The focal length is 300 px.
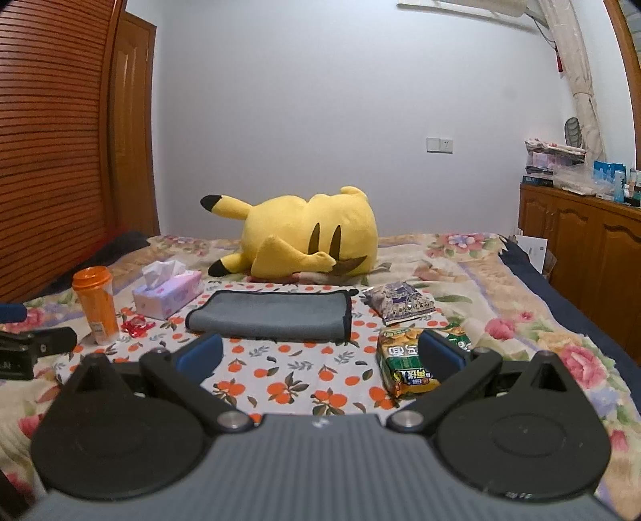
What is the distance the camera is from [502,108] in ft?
4.940

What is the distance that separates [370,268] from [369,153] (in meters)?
1.155

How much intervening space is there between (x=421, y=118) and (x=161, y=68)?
77.20 inches

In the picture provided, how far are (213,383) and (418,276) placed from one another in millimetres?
626

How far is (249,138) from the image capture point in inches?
70.98

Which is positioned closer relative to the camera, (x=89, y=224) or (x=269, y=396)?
(x=269, y=396)

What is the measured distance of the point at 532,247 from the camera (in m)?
1.419

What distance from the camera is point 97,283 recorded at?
412 millimetres

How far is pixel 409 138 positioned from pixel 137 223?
6.297 ft

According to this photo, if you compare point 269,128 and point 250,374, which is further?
point 269,128

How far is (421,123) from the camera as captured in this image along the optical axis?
1.640 metres

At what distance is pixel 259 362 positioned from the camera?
43.5 cm

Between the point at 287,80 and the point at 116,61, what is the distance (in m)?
1.121

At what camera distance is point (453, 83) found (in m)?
1.520

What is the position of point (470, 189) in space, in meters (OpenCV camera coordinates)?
(0.965, -0.478, 1.718)

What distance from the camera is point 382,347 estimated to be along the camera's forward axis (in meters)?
0.409

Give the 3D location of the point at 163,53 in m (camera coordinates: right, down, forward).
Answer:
(-1.244, -1.636, 1.635)

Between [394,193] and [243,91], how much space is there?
1222 millimetres

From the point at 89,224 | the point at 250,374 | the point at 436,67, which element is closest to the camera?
the point at 250,374

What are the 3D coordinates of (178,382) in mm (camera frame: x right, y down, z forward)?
(-39, 32, 68)

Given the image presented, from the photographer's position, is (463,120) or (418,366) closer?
(418,366)

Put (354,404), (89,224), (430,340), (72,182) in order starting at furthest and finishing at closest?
(89,224), (72,182), (354,404), (430,340)

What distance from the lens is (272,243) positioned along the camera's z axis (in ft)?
2.375
